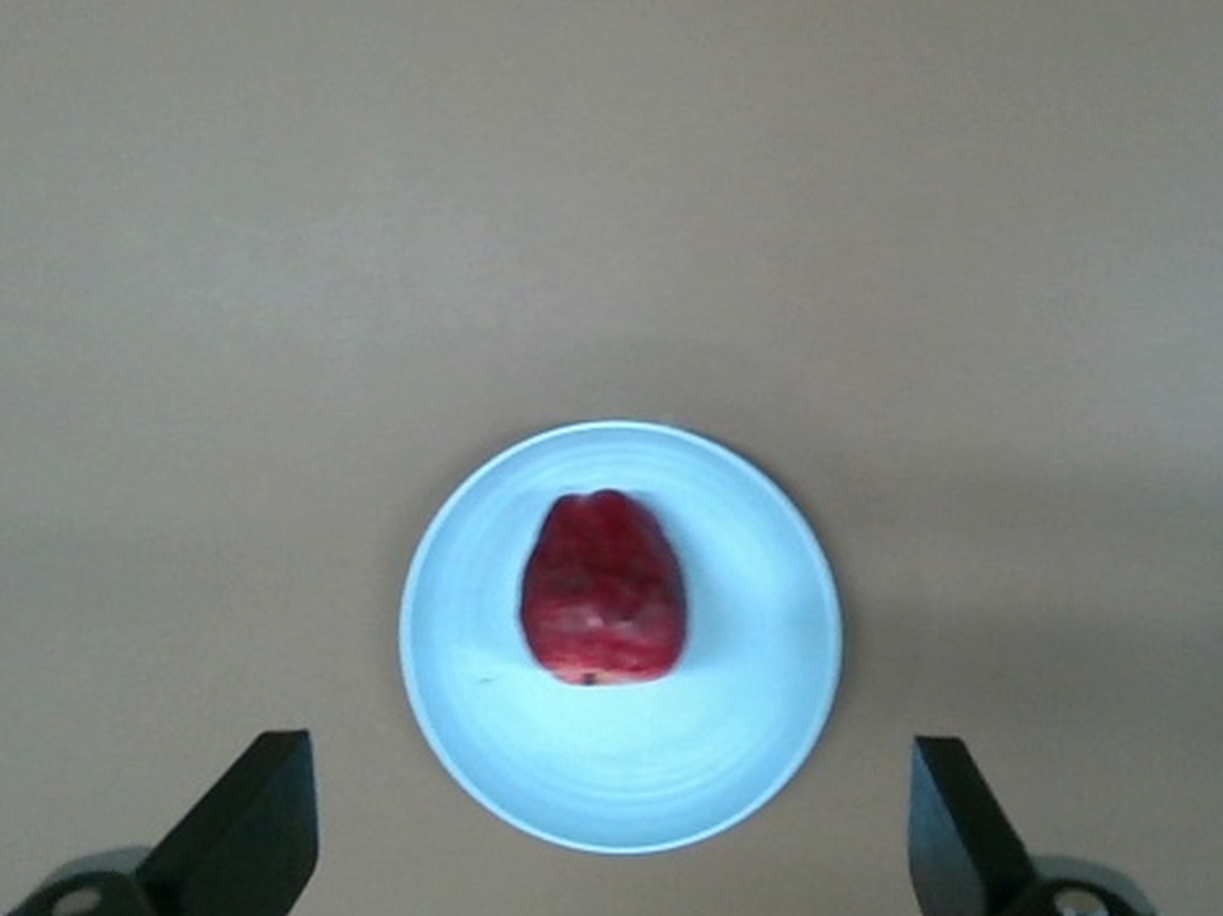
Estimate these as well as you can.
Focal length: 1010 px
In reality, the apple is 66 mm wide.
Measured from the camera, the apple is 411 mm away.
